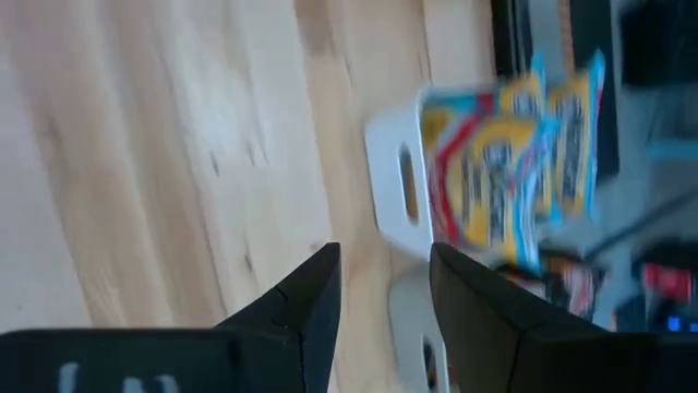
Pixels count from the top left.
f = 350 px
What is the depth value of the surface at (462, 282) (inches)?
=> 3
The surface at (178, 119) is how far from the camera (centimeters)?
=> 23
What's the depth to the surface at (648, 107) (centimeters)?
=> 237
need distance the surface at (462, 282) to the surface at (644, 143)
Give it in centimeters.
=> 306
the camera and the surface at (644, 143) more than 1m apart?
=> Yes.
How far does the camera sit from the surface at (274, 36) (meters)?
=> 0.26
